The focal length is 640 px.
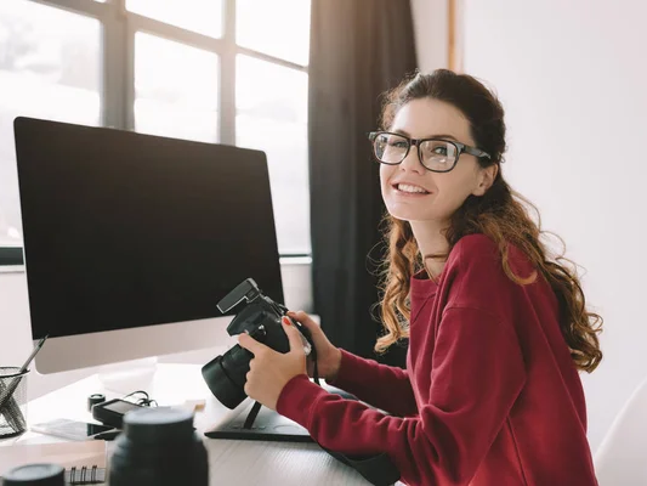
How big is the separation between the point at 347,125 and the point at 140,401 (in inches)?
70.0

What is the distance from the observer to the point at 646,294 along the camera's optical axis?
1.90m

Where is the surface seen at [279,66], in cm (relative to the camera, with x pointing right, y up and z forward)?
(-20, 80, 287)

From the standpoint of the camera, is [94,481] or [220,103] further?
[220,103]

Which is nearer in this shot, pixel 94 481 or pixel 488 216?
pixel 94 481

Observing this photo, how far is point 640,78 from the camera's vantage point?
1.91 m

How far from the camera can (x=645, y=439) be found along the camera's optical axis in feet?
3.34

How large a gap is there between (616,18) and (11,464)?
6.57 feet

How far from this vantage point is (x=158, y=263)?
1116mm

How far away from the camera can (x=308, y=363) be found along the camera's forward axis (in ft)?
3.72

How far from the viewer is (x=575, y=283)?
1.07 metres

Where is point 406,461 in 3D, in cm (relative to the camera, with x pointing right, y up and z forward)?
(11, -29, 84)

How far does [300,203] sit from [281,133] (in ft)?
1.11

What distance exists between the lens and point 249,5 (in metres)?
2.73

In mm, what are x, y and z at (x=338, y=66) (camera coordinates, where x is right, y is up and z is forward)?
(60, 727, 2625)

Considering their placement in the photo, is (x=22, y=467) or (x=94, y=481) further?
(x=94, y=481)

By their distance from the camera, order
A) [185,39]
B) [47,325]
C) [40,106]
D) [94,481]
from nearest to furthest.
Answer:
[94,481]
[47,325]
[40,106]
[185,39]

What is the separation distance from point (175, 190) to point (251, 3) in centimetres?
185

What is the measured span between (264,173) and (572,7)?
1.34 metres

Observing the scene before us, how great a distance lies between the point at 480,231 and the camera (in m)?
1.04

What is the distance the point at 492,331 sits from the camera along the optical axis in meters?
0.87

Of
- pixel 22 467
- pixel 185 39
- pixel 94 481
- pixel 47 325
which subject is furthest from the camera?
pixel 185 39

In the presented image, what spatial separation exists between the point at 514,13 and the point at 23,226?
6.44ft
